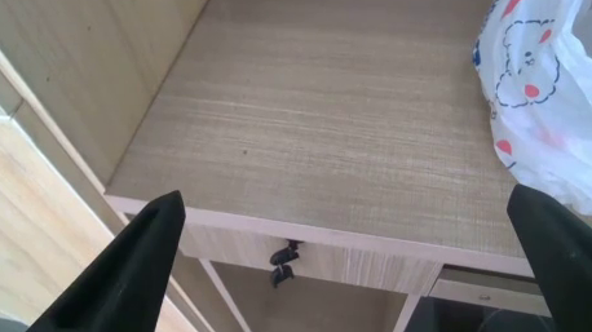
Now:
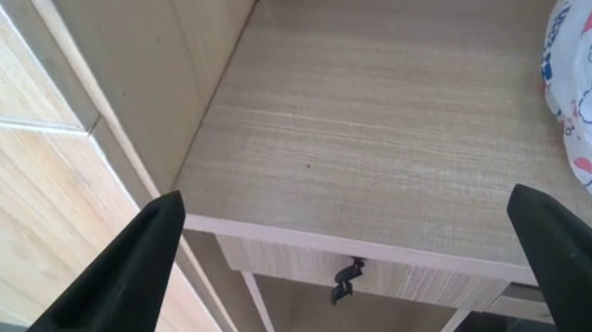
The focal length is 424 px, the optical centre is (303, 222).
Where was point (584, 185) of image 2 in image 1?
[507, 167]
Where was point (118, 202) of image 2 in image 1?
[55, 186]
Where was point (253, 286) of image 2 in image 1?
[214, 274]
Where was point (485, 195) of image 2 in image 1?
[413, 178]
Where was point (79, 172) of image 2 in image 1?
[13, 156]
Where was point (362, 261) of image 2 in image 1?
[296, 244]
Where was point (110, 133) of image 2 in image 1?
[36, 117]
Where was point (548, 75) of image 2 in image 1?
[477, 61]
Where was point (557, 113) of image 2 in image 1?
[487, 97]
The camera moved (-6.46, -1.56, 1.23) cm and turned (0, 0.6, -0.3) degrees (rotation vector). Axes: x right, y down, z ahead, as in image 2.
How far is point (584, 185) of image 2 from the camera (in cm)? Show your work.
Same point in image 1: (507, 167)
Lens distortion: small
With the camera's turn undone = (507, 167) rotated by (0, -0.6, 0.3) degrees = (502, 168)
Shift in x = 502 - 584 = -82 px
Pixels from centre = 502 - 303 = 199 px
Depth = (focal length * move right - pixels from centre * move ahead) / shift = (424 * (-6.46) - 199 * 1.23) / (-82) = (-2739.04 - 244.77) / (-82) = -2983.81 / (-82) = 36.4 cm
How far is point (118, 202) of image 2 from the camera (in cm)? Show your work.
Same point in image 1: (55, 186)
Lens distortion: small
With the camera's turn undone = (55, 186) rotated by (0, -0.6, 0.3) degrees = (49, 184)
Shift in x = 49 - 118 = -69 px
Pixels from centre = 49 - 303 = -254 px
Depth = (focal length * move right - pixels from centre * move ahead) / shift = (424 * (-6.46) - (-254) * 1.23) / (-69) = (-2739.04 - (-312.42)) / (-69) = -2426.62 / (-69) = 35.2 cm
